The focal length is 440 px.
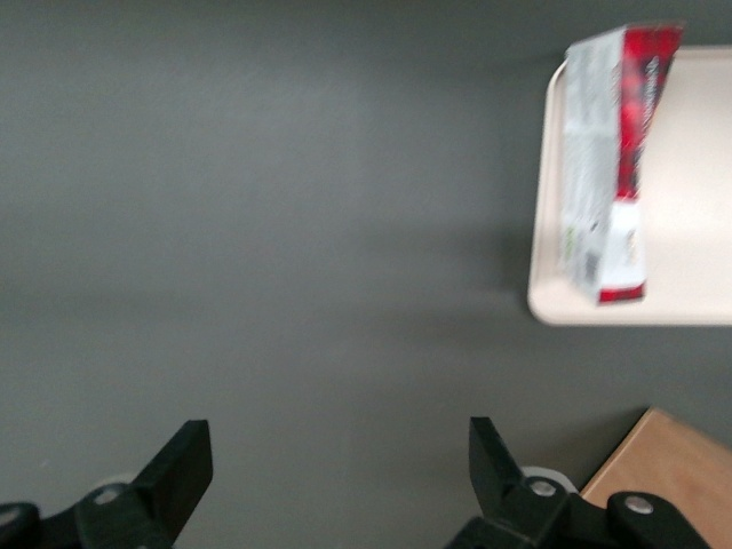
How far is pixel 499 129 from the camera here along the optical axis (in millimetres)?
432

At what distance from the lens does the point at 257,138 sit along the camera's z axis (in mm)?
440

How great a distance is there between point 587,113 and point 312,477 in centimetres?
49.8

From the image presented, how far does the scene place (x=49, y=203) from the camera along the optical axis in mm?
463

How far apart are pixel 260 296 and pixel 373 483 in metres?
0.274

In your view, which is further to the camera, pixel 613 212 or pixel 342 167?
pixel 342 167

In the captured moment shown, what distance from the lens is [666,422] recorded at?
479mm

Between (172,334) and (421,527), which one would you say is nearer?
(172,334)

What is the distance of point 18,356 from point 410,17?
0.566 m

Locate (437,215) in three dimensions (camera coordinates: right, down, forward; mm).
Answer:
(70, -67, 456)

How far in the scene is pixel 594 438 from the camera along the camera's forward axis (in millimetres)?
526

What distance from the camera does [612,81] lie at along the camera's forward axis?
33.1cm

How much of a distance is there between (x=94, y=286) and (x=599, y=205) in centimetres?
51.6

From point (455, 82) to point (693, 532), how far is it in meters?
0.410

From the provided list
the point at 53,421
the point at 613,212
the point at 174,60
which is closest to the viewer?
the point at 613,212

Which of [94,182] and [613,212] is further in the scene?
[94,182]

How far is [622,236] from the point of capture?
351mm

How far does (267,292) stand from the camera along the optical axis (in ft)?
1.589

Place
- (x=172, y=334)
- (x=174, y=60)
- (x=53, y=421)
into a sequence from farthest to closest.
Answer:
(x=53, y=421)
(x=172, y=334)
(x=174, y=60)

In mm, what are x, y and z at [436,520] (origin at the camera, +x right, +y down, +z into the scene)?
(86, 308, 566)

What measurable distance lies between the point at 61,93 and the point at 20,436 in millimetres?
414

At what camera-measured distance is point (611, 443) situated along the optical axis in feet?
1.728

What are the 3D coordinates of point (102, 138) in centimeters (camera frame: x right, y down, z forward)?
(-26.9, -14.3, 44.4)
